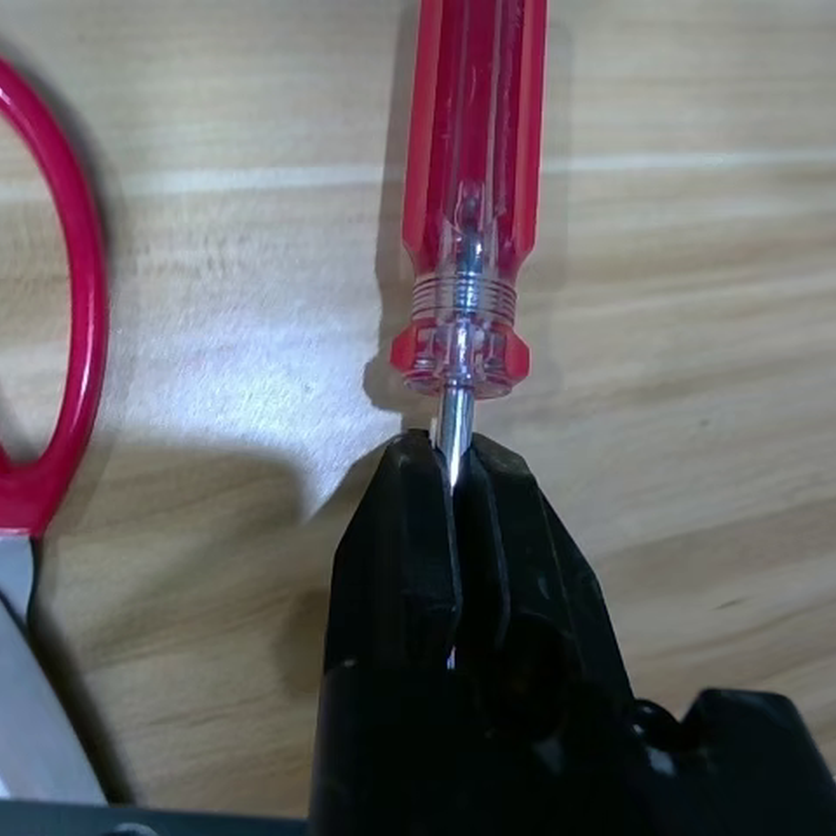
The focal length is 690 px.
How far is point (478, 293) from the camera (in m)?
0.11
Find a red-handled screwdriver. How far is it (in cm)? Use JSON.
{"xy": [471, 164], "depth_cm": 11.2}
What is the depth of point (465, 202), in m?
0.11
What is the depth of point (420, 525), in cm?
8.9
